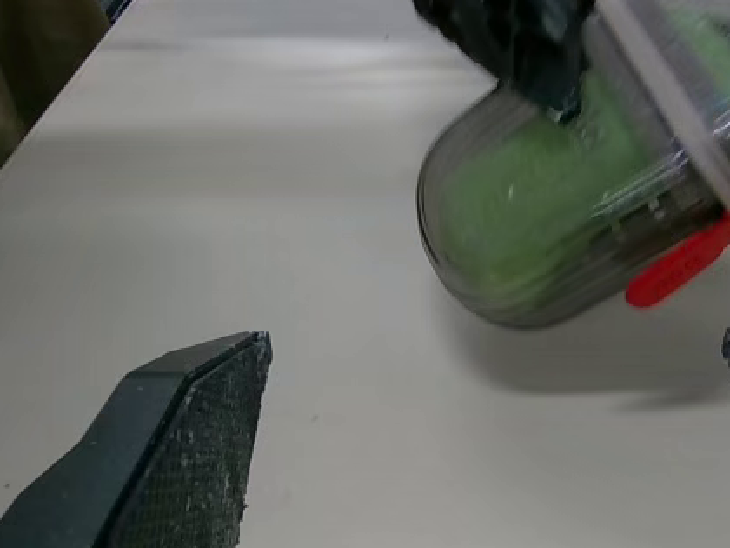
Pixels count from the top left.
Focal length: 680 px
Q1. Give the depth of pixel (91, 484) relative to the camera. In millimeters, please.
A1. 63 mm

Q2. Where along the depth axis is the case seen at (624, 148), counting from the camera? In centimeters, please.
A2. 14.8 cm

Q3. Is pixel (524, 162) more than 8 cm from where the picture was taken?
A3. yep

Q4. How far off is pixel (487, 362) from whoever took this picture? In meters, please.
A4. 0.181 m

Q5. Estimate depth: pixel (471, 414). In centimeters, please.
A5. 16.9 cm

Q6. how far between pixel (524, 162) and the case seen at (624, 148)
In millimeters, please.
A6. 25 mm

